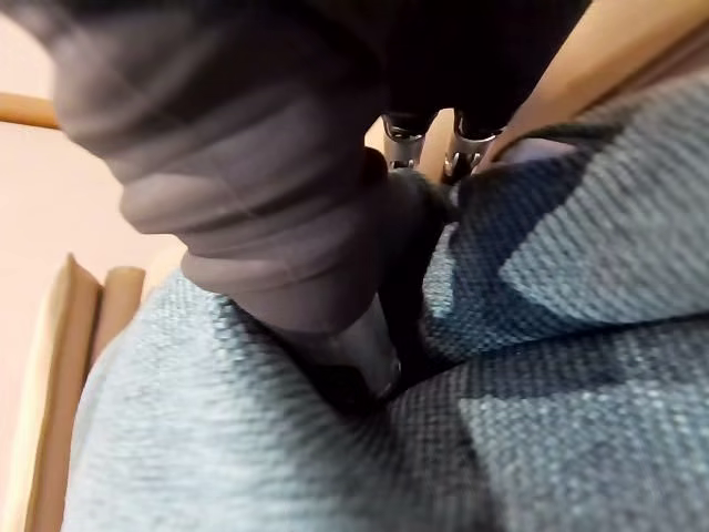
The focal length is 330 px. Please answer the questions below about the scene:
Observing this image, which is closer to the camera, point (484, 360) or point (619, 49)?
point (484, 360)

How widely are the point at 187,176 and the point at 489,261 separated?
0.182 ft

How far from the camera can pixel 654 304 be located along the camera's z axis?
57 mm

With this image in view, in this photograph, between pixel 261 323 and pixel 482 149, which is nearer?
pixel 261 323

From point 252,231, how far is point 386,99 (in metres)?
0.03

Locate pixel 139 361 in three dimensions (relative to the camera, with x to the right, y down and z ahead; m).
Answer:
(-0.048, 0.019, 0.078)

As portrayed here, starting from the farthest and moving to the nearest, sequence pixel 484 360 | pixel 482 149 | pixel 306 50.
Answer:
pixel 482 149
pixel 484 360
pixel 306 50

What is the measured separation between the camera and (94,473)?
0.07 meters

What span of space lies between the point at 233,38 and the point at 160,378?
6.6 centimetres

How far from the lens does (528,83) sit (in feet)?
0.26

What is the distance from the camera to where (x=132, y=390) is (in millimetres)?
75

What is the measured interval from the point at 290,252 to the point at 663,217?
0.06m

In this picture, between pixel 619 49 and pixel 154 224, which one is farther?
pixel 619 49

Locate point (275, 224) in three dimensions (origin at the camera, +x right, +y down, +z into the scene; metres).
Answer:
(-0.013, -0.010, 0.060)

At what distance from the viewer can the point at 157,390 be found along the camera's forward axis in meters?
0.07

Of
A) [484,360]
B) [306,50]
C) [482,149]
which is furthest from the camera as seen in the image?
[482,149]

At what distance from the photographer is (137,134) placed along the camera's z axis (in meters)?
0.05

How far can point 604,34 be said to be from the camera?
0.13 metres

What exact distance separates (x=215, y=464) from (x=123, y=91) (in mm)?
57

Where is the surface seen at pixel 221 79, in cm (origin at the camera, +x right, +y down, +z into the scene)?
(-1.6, -2.6, 4.3)

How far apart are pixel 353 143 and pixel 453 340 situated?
42 millimetres

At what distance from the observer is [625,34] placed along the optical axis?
0.401 feet

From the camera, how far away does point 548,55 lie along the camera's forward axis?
0.07 metres
